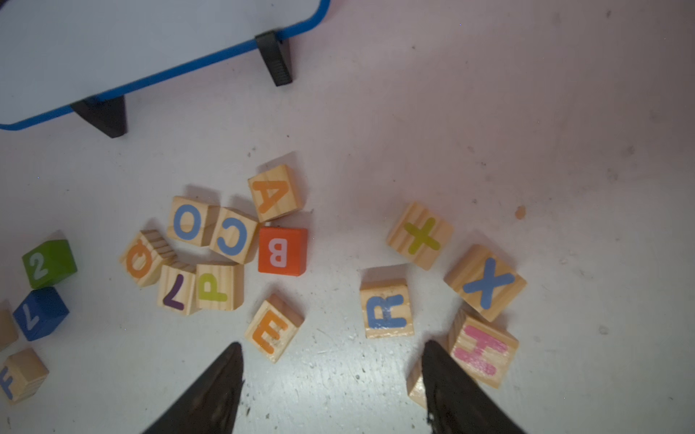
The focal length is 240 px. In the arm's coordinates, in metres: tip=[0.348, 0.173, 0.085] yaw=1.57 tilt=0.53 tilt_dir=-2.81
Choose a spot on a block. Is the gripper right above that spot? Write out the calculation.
Block: at (421, 234)
Going straight down, the gripper lands at: (359, 298)
Error right in the picture ≈ 0.040 m
Error up in the picture ≈ 0.043 m
Picture right, in the arm's axes = (cos(yaw), sin(yaw)) = (cos(1.57), sin(1.57)) = (0.001, 1.000)
Picture up, in the arm's axes = (-sin(yaw), cos(yaw)) = (-1.000, 0.001)
Move = error right * picture right + error up * picture up = 0.040 * (0.001, 1.000) + 0.043 * (-1.000, 0.001) = (-0.043, 0.040) m
New position = tip + move = (0.348, 0.173) + (-0.043, 0.040) = (0.305, 0.213) m
Length of the move = sqrt((-0.043)^2 + 0.040^2) = 0.059 m
Lined up (within 0.02 m)? 0.059 >= 0.02, so no
